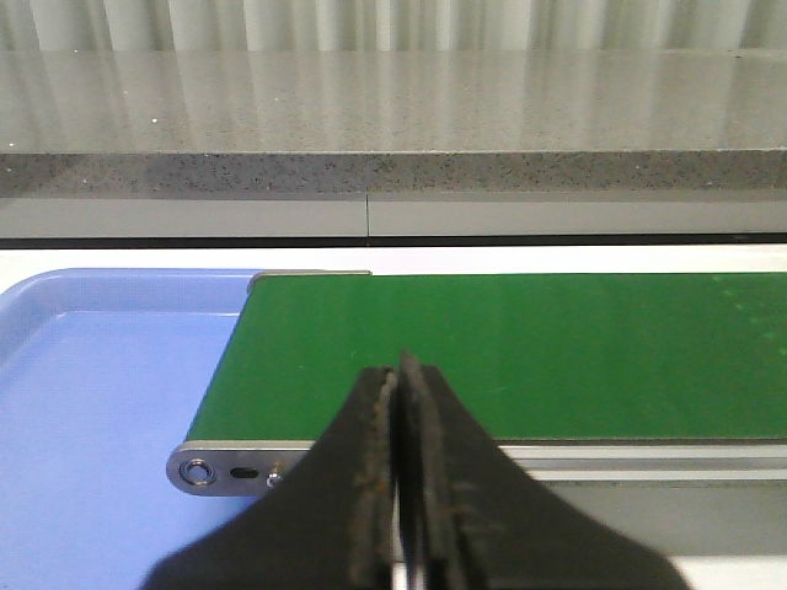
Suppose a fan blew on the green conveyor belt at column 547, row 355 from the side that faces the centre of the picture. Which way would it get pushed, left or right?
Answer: right
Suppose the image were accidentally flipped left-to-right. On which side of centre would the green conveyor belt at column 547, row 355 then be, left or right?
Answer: left
